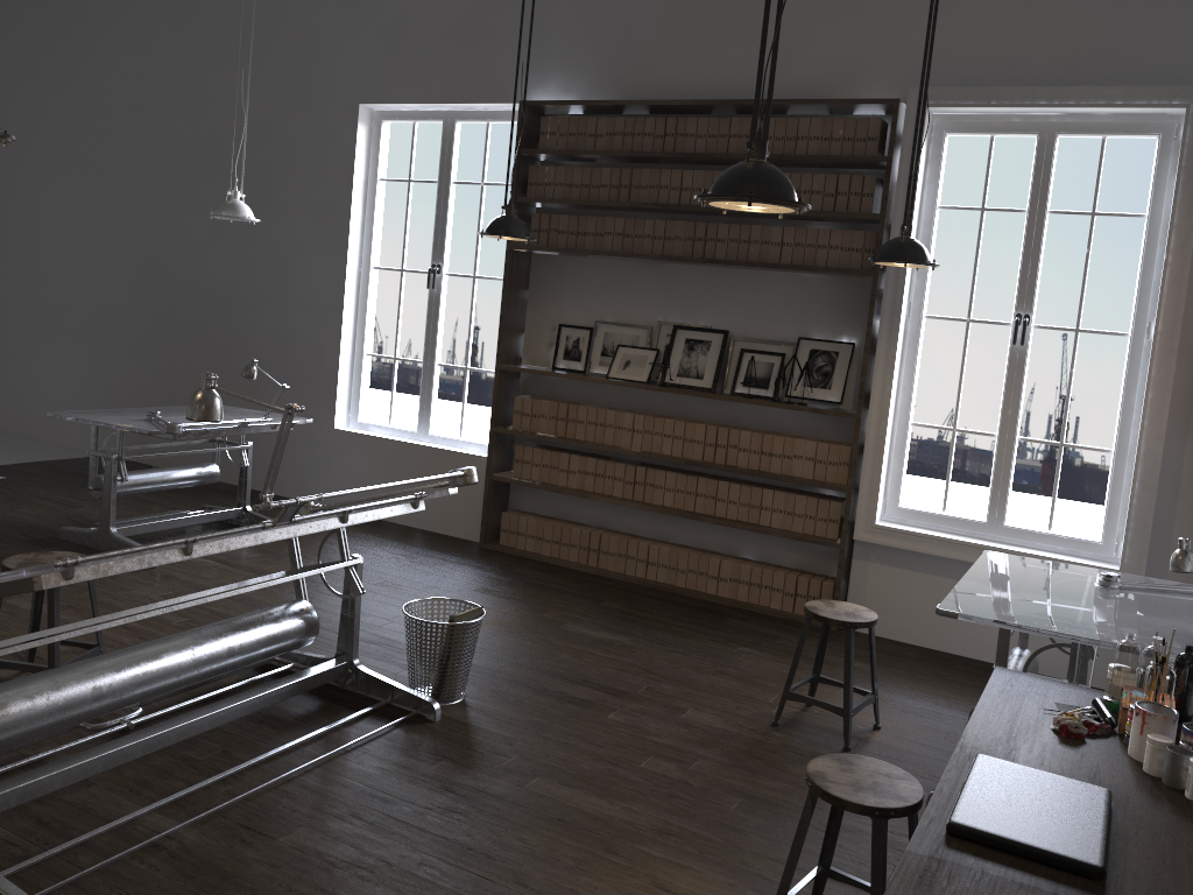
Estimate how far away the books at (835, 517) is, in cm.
603.7
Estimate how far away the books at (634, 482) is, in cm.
665.8
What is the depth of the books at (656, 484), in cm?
658.9
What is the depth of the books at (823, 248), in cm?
602.4
